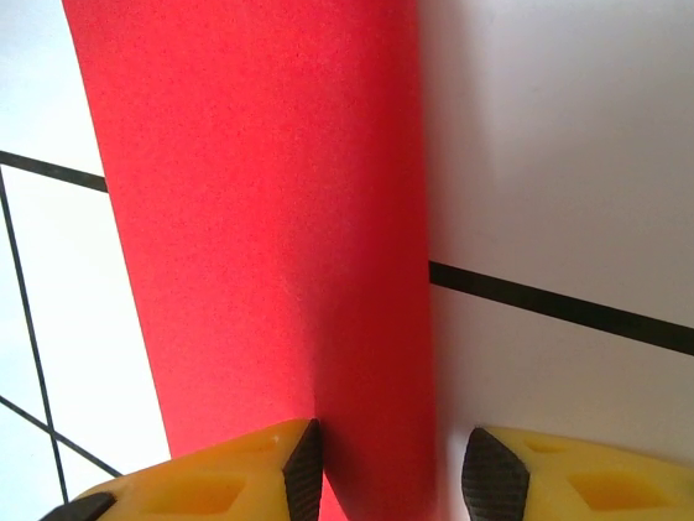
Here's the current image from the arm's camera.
Q1. how far to strafe and how far to raise or lower to aim at the red sheet near 254,89
Options: 2 cm left and 6 cm up | 2 cm left and 6 cm down | 2 cm right and 6 cm up | 2 cm right and 6 cm down
A1. 2 cm left and 6 cm up

Q2. How far off is the red sheet near 254,89 from whoever took this picture?
Options: 8 cm | 14 cm | 25 cm | 45 cm
A2. 8 cm

Q3. How far should you strafe to line up with the tile near 103,397?
Options: 9 cm left | 9 cm right
A3. 9 cm left

Q4. what depth is the tile near 103,397 at
Options: 14 cm | 6 cm | 9 cm
A4. 14 cm

